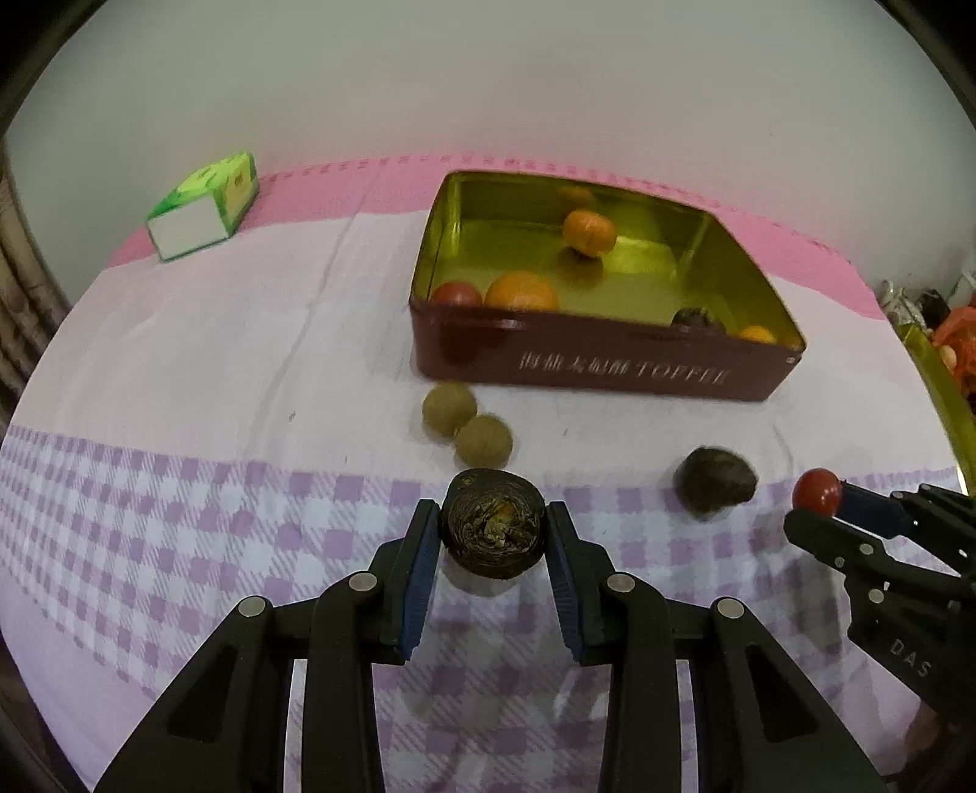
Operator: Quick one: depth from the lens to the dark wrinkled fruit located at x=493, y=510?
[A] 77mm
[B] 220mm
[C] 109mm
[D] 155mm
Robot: C
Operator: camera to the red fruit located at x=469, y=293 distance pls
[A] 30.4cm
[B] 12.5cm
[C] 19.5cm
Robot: C
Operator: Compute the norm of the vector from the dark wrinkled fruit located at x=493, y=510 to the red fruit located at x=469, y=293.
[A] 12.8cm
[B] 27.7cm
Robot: A
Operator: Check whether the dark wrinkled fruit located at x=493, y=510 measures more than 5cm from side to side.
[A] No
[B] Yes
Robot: A
